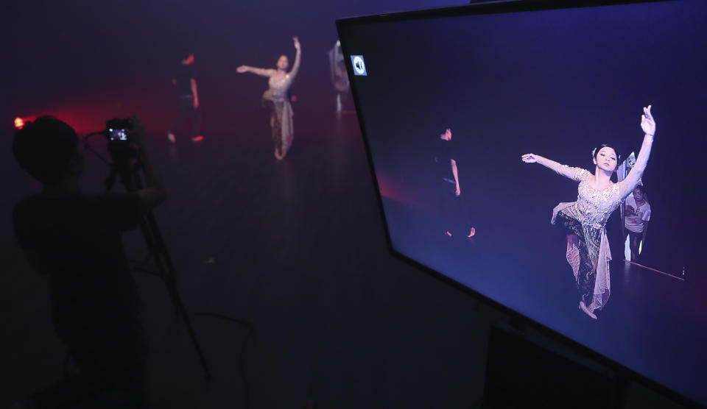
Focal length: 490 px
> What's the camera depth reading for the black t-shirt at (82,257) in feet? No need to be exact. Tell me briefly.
Roughly 7 ft.
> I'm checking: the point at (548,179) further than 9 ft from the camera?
no
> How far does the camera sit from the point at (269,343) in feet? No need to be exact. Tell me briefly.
Depth: 10 ft.
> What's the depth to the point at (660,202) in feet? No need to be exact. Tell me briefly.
Depth: 3 ft.
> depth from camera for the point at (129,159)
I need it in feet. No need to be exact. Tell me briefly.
Looks like 8 ft.
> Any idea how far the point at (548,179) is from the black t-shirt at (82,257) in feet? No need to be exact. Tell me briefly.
They're about 6 ft apart.
